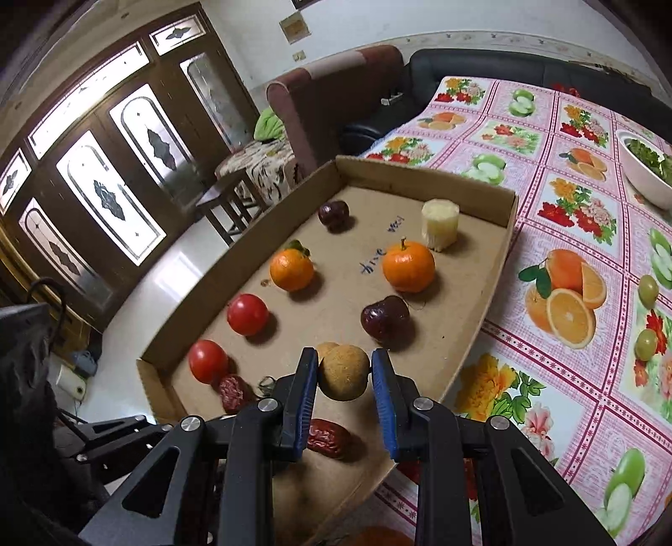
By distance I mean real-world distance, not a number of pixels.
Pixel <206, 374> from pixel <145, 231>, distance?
Roughly 9.8 feet.
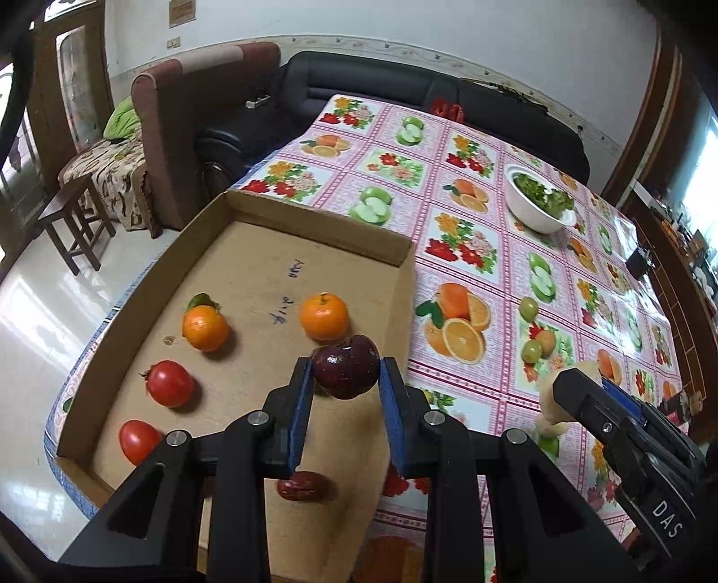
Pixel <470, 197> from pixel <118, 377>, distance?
Roughly 1.6 feet.
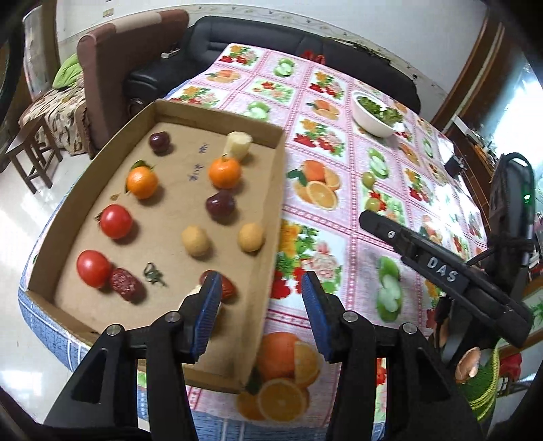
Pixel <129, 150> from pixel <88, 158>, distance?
Roughly 4.9 feet.
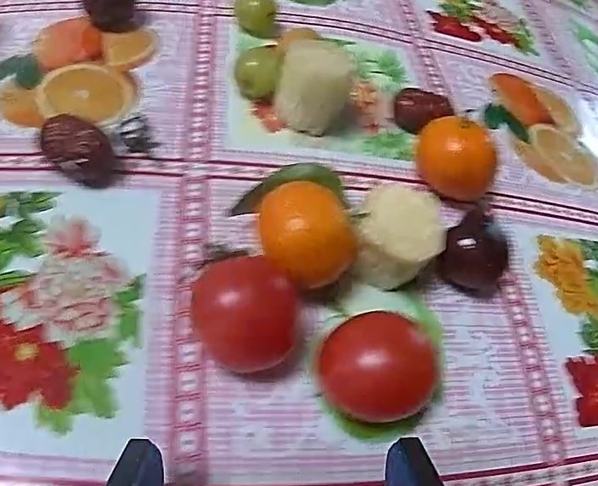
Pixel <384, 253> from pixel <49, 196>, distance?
Roughly 0.4 feet.
